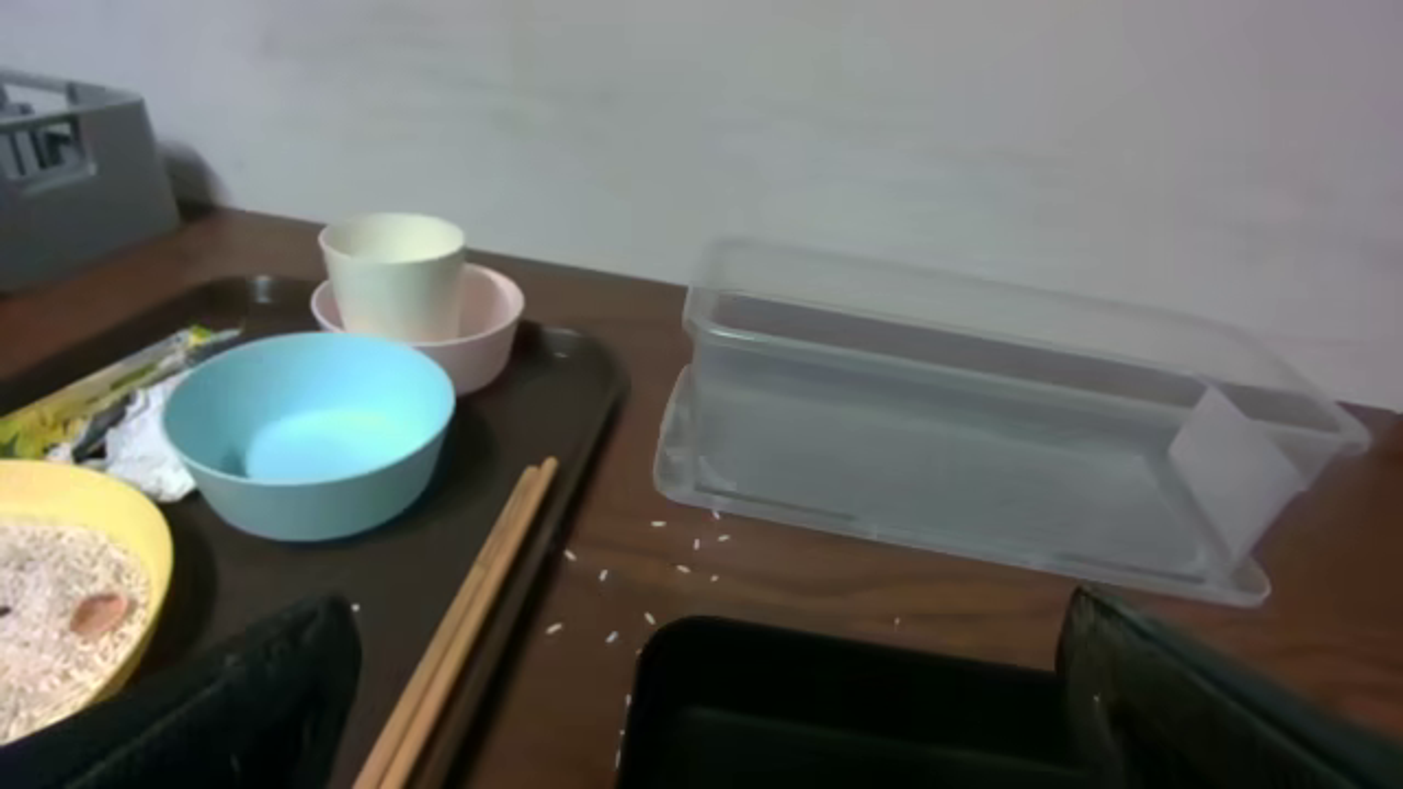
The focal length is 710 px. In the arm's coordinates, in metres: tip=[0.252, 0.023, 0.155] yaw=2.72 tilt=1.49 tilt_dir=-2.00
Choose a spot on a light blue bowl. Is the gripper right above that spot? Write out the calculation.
Light blue bowl: pixel (310, 415)
Going straight down, the gripper lands: below the image
Error right in the image ≈ -0.186 m
Error up in the image ≈ 0.241 m
Image right, in the arm's axes = (cos(yaw), sin(yaw)) = (cos(2.72), sin(2.72)) = (-0.912, 0.409)
Image up, in the arm's axes = (-sin(yaw), cos(yaw)) = (-0.409, -0.912)
Move = error right × image right + error up × image up = -0.186 × (-0.912, 0.409) + 0.241 × (-0.409, -0.912) = (0.071, -0.296) m
New position = tip + move = (0.252, 0.023) + (0.071, -0.296) = (0.323, -0.273) m
Length of the move = √(0.071² + (-0.296)²) = 0.304 m
Lined up (within 0.02 m)? 0.304 ≥ 0.02, so no
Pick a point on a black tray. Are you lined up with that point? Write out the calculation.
Black tray: pixel (538, 415)
Going straight down, the gripper lands: below the image
Error right in the image ≈ -0.079 m
Error up in the image ≈ 0.291 m
Image right, in the arm's axes = (cos(yaw), sin(yaw)) = (cos(2.72), sin(2.72)) = (-0.912, 0.409)
Image up, in the arm's axes = (-sin(yaw), cos(yaw)) = (-0.409, -0.912)
Move = error right × image right + error up × image up = -0.079 × (-0.912, 0.409) + 0.291 × (-0.409, -0.912) = (-0.047, -0.298) m
New position = tip + move = (0.252, 0.023) + (-0.047, -0.298) = (0.205, -0.275) m
Length of the move = √((-0.047)² + (-0.298)²) = 0.302 m
Lined up (within 0.02 m)? 0.302 ≥ 0.02, so no
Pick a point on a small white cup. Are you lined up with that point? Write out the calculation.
Small white cup: pixel (382, 292)
Going straight down, the gripper lands: below the image
Error right in the image ≈ -0.160 m
Error up in the image ≈ 0.282 m
Image right, in the arm's axes = (cos(yaw), sin(yaw)) = (cos(2.72), sin(2.72)) = (-0.912, 0.409)
Image up, in the arm's axes = (-sin(yaw), cos(yaw)) = (-0.409, -0.912)
Move = error right × image right + error up × image up = -0.160 × (-0.912, 0.409) + 0.282 × (-0.409, -0.912) = (0.031, -0.323) m
New position = tip + move = (0.252, 0.023) + (0.031, -0.323) = (0.283, -0.300) m
Length of the move = √(0.031² + (-0.323)²) = 0.324 m
Lined up (within 0.02 m)? 0.324 ≥ 0.02, so no
